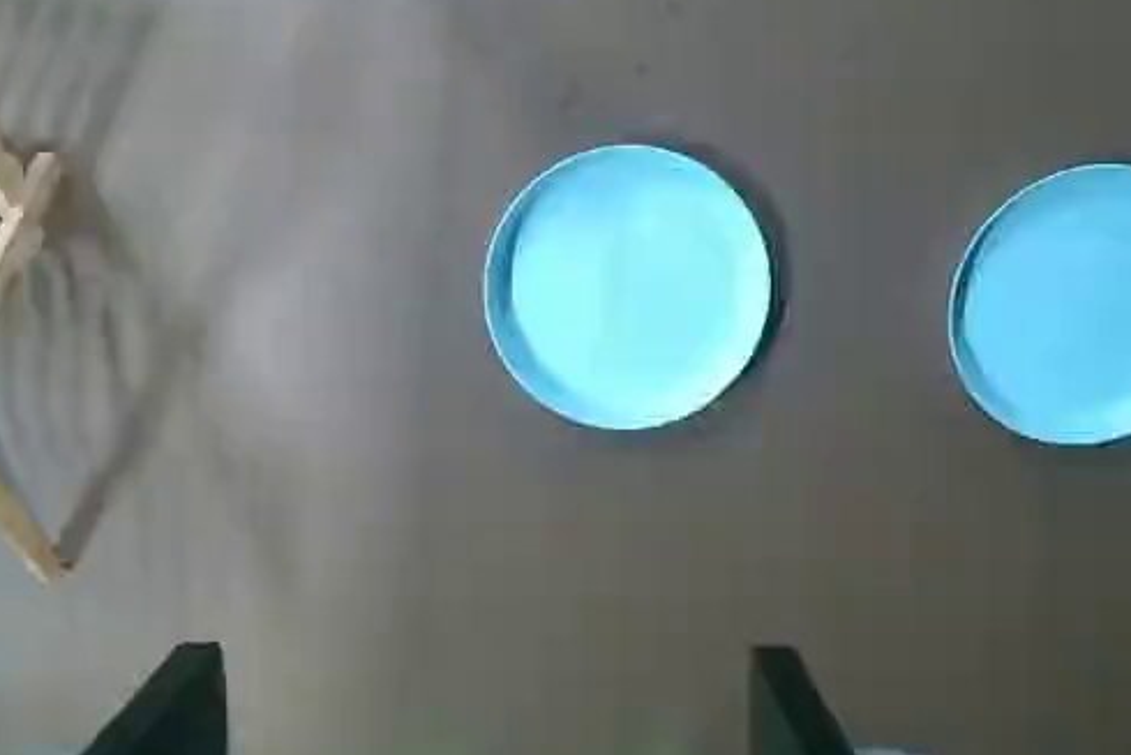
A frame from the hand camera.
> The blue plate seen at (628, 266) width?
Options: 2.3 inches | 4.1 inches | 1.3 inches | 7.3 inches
7.3 inches
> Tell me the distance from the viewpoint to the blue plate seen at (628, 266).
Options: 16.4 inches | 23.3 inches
23.3 inches
